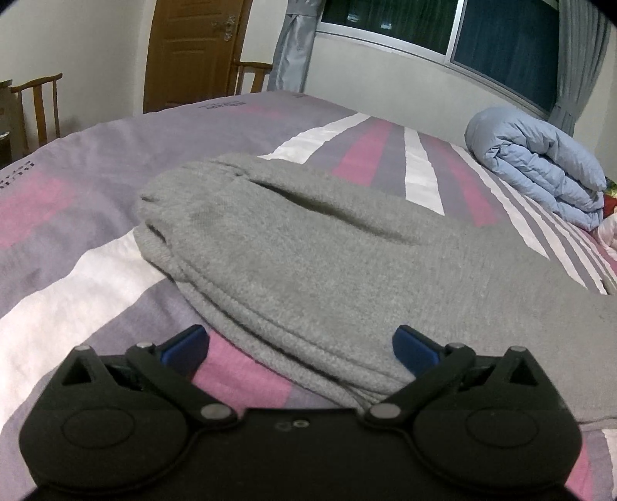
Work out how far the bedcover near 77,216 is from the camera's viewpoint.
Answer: 7.1 inches.
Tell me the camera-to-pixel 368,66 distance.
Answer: 52.2 inches.
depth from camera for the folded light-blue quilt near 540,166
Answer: 24.5 inches.
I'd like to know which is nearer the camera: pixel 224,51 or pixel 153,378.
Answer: Pixel 153,378.
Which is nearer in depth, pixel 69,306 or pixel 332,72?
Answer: Pixel 69,306.
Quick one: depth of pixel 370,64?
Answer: 52.0 inches.
